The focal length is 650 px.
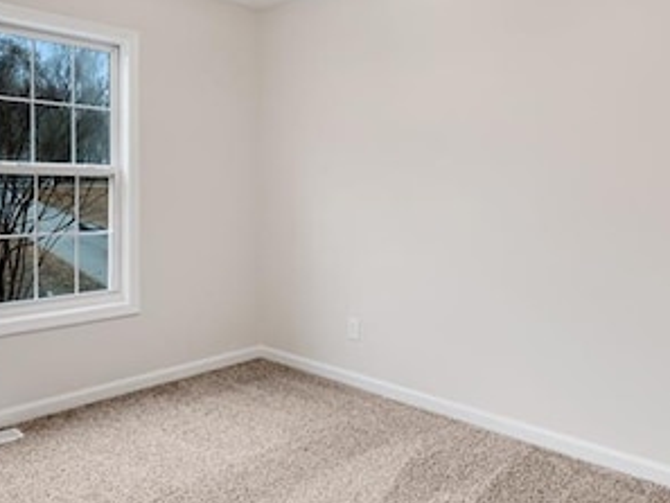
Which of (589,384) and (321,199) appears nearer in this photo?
(589,384)

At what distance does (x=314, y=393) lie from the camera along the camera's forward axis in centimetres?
366

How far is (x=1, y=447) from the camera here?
9.10 ft

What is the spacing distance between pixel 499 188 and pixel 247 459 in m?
1.65

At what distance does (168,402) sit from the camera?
11.3ft

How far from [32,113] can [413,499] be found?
2486 mm

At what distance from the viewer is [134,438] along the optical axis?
2.96m

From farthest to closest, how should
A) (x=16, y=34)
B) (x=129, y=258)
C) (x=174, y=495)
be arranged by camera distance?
(x=129, y=258), (x=16, y=34), (x=174, y=495)

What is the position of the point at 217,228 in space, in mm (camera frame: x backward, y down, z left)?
(-3977, -150, 745)

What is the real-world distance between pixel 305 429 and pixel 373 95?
1.76m

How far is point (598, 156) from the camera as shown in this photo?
109 inches

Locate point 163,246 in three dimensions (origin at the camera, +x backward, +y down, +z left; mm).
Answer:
(-3680, -33, 1007)

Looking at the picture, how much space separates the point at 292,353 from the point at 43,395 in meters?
1.52

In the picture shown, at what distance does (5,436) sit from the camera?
9.43 feet

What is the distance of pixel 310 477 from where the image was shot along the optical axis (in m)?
2.70

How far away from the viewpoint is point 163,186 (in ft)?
12.0

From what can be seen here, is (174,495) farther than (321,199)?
No

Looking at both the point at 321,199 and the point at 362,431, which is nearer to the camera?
the point at 362,431

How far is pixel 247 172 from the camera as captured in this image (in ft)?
13.6

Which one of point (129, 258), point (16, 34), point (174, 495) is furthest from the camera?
point (129, 258)

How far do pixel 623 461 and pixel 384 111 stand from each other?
1.91m

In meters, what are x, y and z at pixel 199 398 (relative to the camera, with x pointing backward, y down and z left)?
(-3.52, 0.77, 0.74)

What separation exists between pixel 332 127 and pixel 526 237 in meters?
1.30
